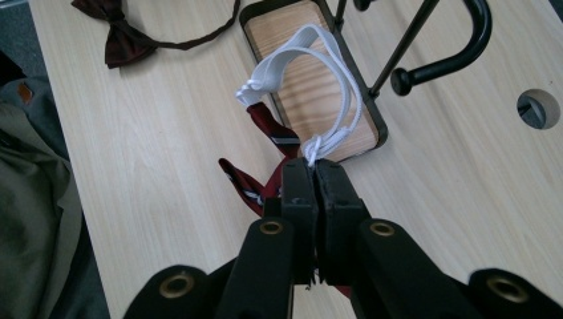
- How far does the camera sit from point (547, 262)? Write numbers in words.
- thirty centimetres
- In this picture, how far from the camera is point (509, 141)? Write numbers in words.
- thirty-two centimetres
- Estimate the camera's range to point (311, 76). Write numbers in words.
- thirty-two centimetres
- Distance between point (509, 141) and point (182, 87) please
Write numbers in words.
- thirty-seven centimetres
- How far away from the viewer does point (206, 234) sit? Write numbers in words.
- thirty centimetres
